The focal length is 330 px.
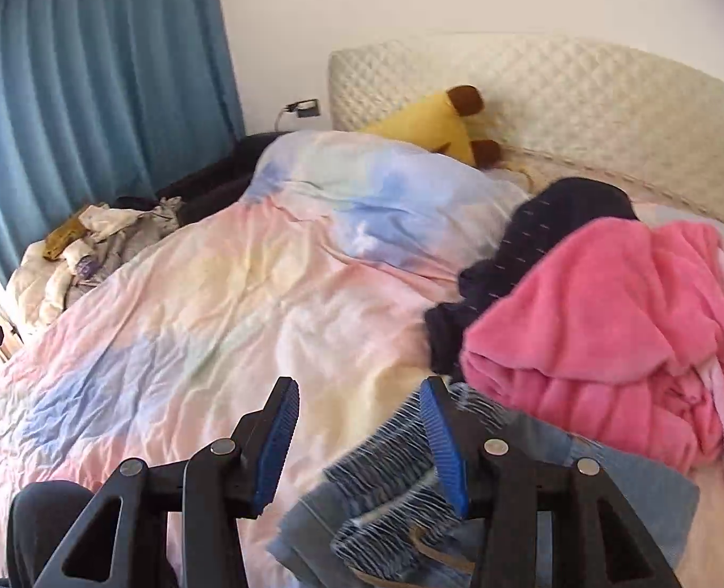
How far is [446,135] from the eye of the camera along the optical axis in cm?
71.0

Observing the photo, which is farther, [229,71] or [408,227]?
[229,71]

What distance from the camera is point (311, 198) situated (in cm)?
78.7

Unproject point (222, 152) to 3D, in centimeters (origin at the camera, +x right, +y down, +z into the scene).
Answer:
(-86.4, -88.7, 176.3)

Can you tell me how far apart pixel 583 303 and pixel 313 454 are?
33.0 centimetres

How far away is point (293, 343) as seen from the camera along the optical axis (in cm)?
47.3

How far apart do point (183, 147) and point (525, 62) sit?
5.760 ft

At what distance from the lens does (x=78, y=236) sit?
0.98m

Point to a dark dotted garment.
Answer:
(534, 240)

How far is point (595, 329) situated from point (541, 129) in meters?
0.71

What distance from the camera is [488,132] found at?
806mm

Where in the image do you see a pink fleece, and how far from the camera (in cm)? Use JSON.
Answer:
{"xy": [598, 315], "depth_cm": 25.7}

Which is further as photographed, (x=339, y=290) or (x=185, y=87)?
(x=185, y=87)

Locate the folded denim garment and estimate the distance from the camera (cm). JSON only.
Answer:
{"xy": [401, 515], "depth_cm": 22.6}

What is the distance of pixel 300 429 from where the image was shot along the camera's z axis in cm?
36.0

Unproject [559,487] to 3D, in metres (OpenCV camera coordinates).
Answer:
(0.053, 0.051, 0.064)

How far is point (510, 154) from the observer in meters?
0.77

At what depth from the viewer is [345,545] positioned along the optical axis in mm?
207

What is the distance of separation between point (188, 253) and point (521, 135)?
950 millimetres

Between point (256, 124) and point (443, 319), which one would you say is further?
point (256, 124)
